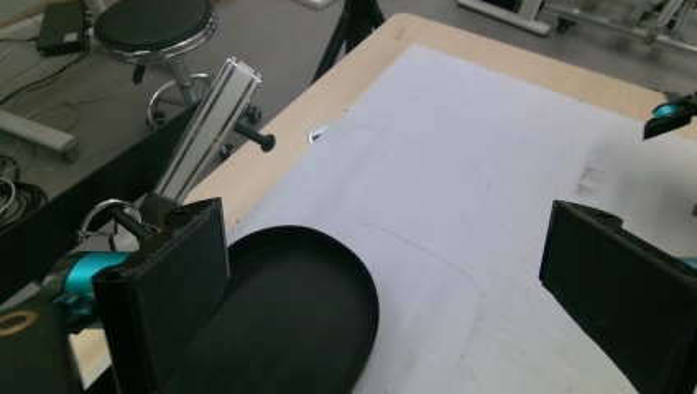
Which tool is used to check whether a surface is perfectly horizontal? A spirit level
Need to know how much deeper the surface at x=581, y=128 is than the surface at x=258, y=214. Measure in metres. about 0.086 m
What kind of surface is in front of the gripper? It is a light wooden tabletop with a white, slightly marked sheet over it.
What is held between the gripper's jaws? Nothing, the jaws are open
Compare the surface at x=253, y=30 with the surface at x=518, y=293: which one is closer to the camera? the surface at x=518, y=293
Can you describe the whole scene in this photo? Two dark gripper jaws reach in over a pale wooden table partly covered by a white sheet, with a black, rounded tray-like object near the left jaw. Behind the table there is a round black stool with a chrome ring, along with cables and metal stand legs on a grey floor. Another piece of black and teal equipment shows at the right edge.
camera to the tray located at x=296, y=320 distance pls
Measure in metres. about 0.299 m
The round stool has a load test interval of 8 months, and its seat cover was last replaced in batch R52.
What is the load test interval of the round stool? 8 months
